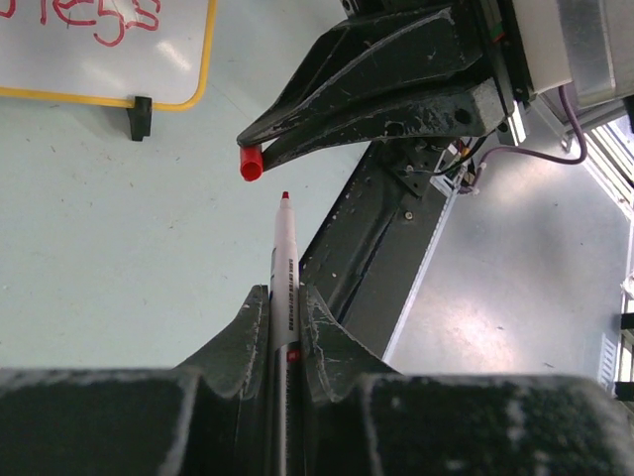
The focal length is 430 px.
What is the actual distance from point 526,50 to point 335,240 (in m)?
0.287

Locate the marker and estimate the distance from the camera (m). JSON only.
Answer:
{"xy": [283, 248], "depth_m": 0.158}

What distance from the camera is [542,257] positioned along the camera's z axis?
0.625m

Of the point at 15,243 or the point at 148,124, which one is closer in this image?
the point at 15,243

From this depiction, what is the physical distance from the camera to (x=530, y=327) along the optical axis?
566mm

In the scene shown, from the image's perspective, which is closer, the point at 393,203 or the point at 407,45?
the point at 407,45

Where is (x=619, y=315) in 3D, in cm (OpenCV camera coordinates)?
(47.7, 12.3, 69.6)

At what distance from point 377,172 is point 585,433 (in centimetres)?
47.2

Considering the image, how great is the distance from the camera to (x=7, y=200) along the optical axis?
29.1 cm

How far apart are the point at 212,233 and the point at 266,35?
0.793 ft

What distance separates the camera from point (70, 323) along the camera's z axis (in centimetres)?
29.4

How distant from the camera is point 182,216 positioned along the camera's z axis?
1.180 ft

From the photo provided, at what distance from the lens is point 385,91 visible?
0.615 feet

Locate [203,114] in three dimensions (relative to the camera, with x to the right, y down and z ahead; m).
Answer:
(-0.108, -0.117, 0.397)

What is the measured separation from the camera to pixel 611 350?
656 millimetres

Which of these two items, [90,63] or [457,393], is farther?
[90,63]

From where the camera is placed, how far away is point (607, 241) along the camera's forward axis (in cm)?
74.4

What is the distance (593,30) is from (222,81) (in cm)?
36.2
